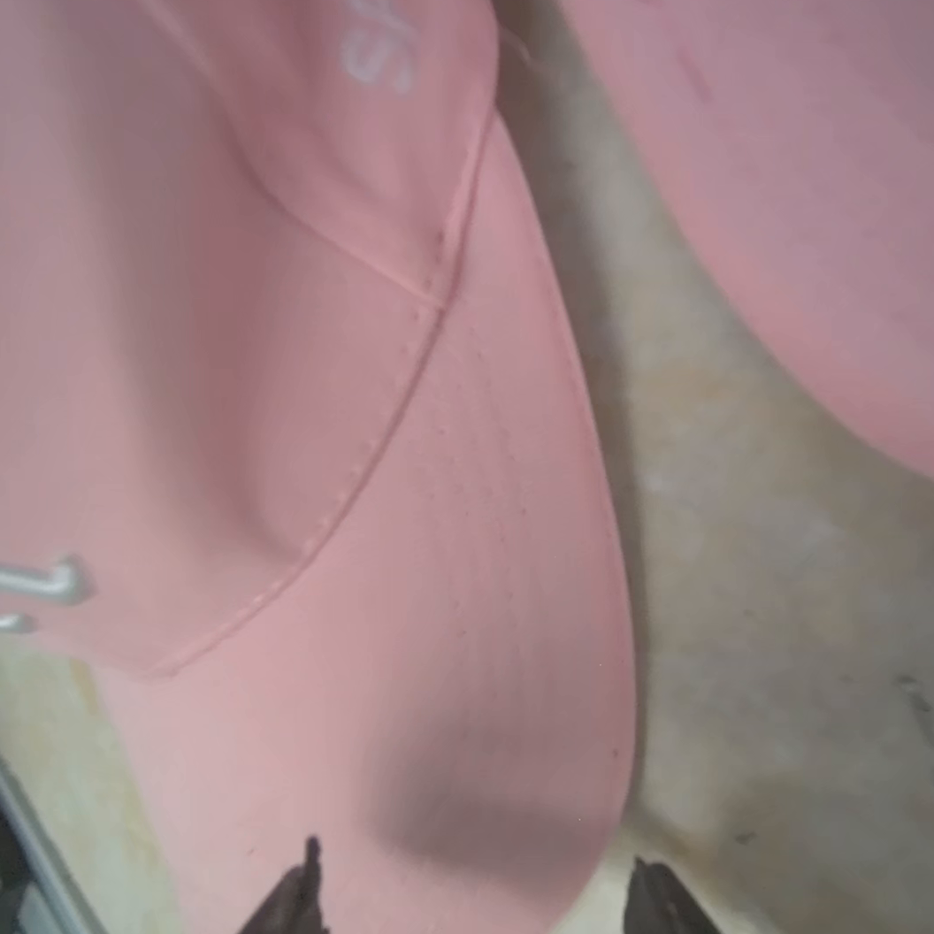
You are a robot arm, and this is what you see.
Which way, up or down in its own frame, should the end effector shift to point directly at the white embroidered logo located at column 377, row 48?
Up

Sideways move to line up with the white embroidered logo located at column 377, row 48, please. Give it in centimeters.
Left 1.6 cm

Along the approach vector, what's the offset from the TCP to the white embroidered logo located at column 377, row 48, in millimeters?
44 mm

